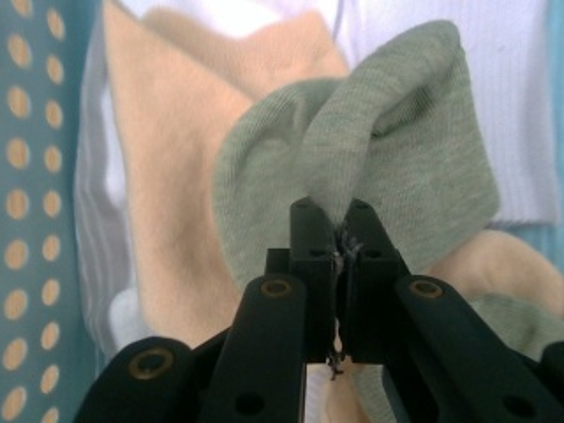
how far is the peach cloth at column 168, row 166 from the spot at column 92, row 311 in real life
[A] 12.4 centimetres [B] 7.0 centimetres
B

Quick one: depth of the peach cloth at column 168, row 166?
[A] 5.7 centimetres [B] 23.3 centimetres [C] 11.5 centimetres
C

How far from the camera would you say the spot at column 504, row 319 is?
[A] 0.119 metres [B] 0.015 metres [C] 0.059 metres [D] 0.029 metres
A

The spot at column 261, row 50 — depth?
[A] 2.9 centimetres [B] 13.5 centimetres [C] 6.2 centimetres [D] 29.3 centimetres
B

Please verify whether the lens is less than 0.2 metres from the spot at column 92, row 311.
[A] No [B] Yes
B

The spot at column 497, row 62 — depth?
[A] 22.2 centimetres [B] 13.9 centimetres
B

